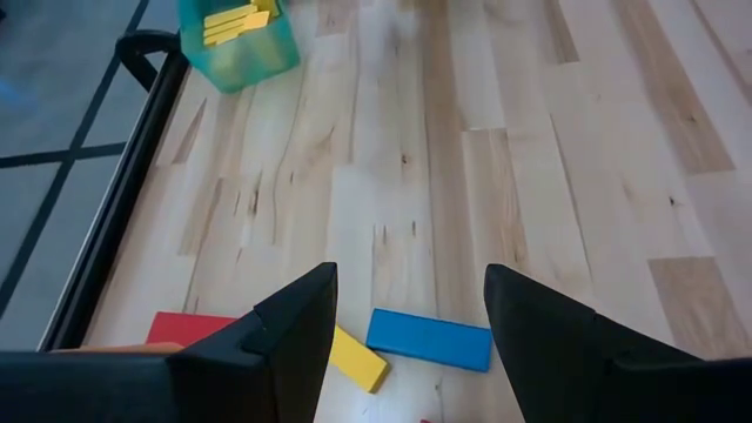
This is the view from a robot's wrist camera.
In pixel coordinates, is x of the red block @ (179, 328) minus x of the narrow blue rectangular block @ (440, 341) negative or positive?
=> Negative
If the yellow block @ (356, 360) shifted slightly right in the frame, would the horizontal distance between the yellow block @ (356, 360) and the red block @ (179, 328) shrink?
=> No
